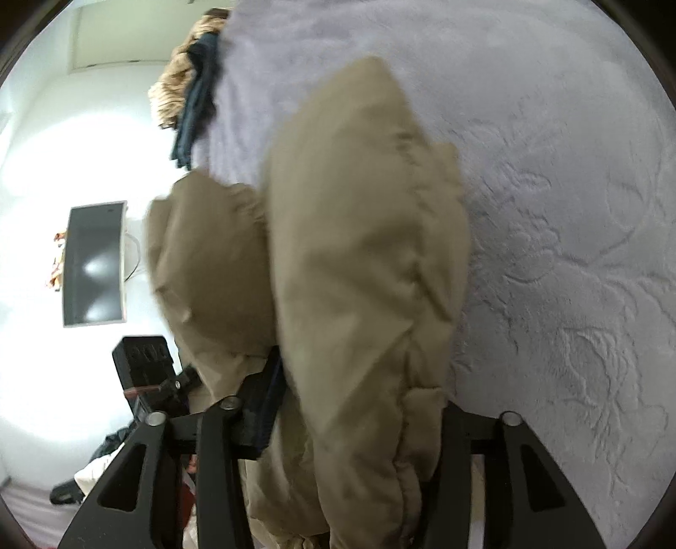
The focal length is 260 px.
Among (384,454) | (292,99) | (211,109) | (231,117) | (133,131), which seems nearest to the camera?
(384,454)

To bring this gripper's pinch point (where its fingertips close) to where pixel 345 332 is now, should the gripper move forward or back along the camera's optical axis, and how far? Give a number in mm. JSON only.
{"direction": "back", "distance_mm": 60}

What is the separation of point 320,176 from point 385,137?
0.023 metres

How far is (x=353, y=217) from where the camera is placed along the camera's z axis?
0.225ft

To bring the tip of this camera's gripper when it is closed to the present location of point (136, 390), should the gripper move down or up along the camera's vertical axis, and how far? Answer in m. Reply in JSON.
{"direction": "down", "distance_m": 0.065}

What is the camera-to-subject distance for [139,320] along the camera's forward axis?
1108 mm

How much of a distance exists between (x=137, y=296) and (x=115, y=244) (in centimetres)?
31.8

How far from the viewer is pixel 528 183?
8.2cm

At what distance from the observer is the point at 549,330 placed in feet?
0.258

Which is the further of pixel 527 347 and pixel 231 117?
pixel 231 117

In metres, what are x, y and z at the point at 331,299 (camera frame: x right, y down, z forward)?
(0.000, 0.003, 0.072)

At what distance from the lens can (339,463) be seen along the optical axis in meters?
0.063

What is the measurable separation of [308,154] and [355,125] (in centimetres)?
1.9

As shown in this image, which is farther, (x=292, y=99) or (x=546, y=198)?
(x=292, y=99)

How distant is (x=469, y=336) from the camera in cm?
11.4

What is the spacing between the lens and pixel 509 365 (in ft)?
0.309

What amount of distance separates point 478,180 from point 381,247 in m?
0.080

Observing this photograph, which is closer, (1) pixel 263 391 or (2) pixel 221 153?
(1) pixel 263 391

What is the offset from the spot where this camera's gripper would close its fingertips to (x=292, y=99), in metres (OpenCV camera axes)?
(-0.045, -0.249, 0.109)

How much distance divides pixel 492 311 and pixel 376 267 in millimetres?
74

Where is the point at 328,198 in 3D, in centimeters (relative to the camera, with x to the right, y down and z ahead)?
(-0.1, -2.5, 7.2)

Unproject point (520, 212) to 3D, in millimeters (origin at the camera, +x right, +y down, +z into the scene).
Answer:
(82, -32, 88)

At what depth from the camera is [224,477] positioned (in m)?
0.046

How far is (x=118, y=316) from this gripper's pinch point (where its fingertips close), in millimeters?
1423

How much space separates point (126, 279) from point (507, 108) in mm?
1574

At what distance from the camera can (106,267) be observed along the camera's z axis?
1.001 meters

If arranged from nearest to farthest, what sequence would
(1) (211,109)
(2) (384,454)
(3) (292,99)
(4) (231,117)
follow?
(2) (384,454), (3) (292,99), (4) (231,117), (1) (211,109)
